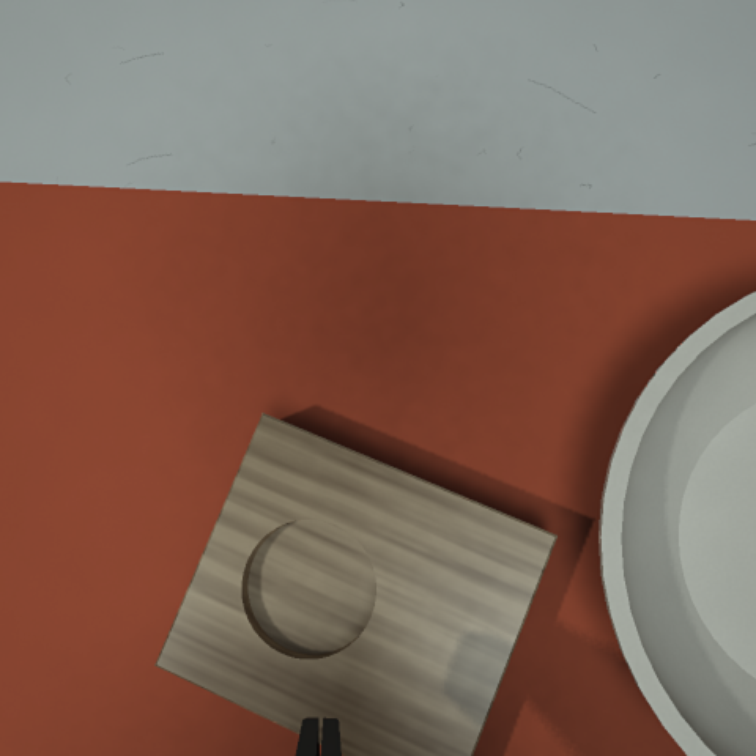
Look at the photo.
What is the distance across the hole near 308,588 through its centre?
1 inch
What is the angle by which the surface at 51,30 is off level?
0°
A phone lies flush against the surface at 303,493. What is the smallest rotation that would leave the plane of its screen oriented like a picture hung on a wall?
90°
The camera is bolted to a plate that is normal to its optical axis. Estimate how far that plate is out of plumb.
80°
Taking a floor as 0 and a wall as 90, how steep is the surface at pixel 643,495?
45°
